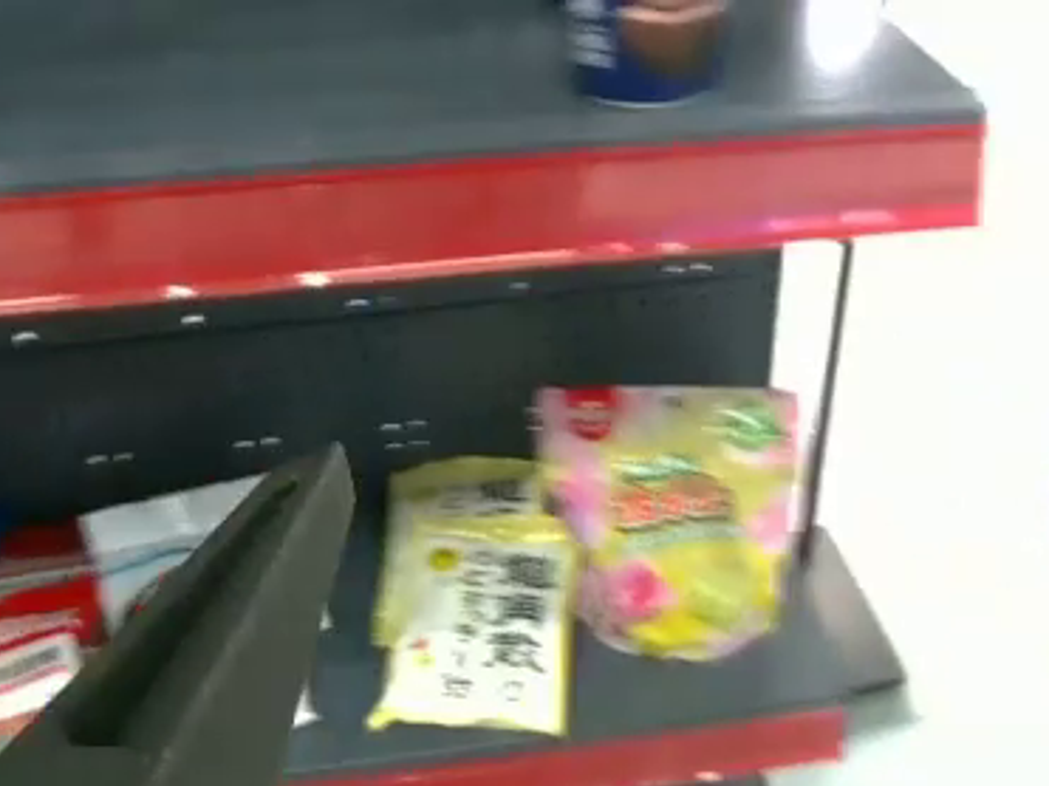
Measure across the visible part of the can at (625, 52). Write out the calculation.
Real span ≈ 5.8 cm
Edge pixels: (572, 52), (725, 52)
Apparent span = 725 - 572 = 153 px
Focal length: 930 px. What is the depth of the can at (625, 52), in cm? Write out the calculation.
Distance = focal length · real span / apparent span = 930 · 5.8 / 153 = 35.3 cm
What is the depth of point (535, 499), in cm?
77.4
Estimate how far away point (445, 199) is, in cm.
33.4
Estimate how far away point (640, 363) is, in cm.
78.9
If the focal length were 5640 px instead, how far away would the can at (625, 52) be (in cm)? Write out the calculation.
Distance = focal length · real span / apparent span = 5640 · 5.8 / 153 = 213.8 cm
